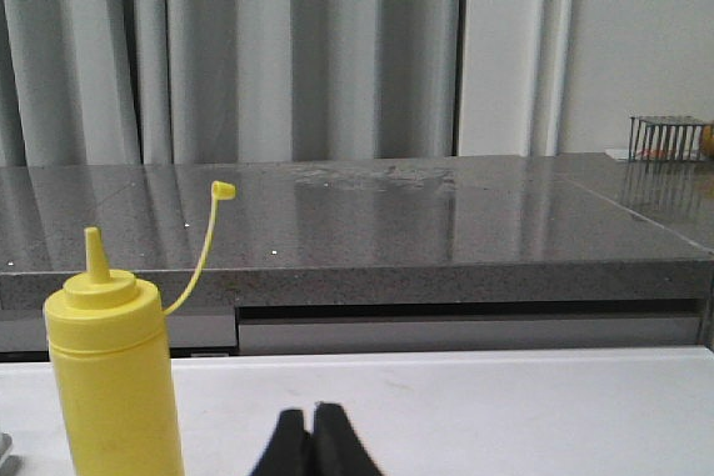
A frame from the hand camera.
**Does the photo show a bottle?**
Yes

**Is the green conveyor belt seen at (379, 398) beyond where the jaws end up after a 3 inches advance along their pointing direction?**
Not in the image

